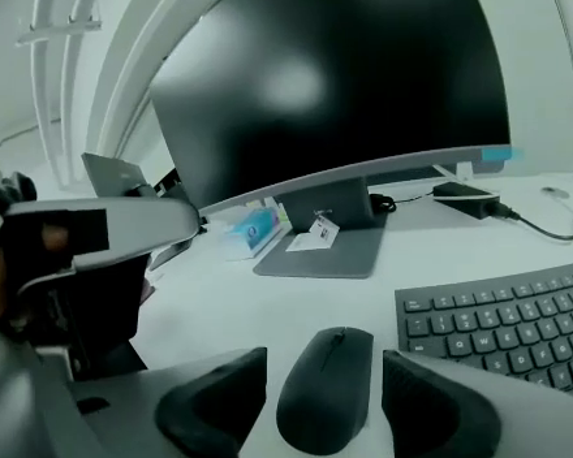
> Would you say pixel column 268, row 435 sits under 2 inches away from the camera?
no
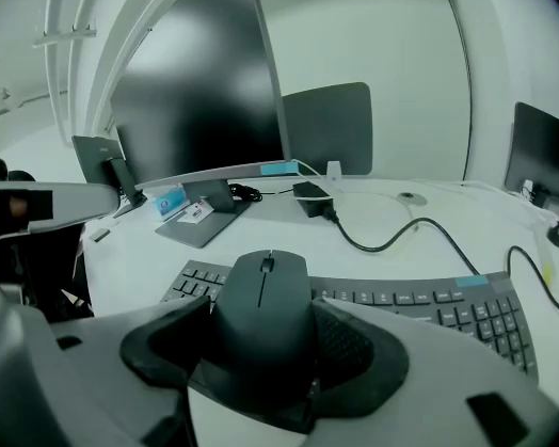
> Would you say pixel column 184, row 107 sits under 18 inches away from the camera?
yes
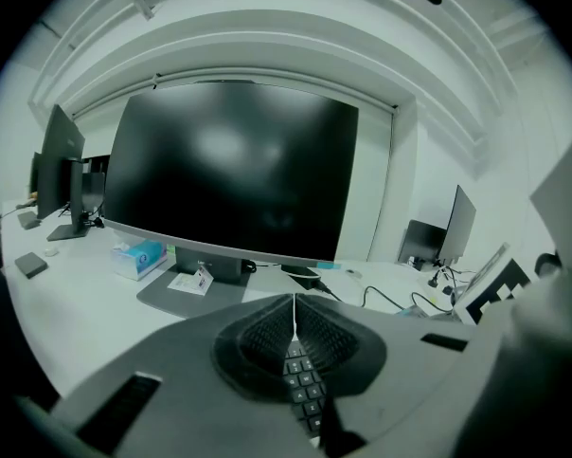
> Would you say pixel column 340, row 108 sits under 13 inches away from the camera?
yes
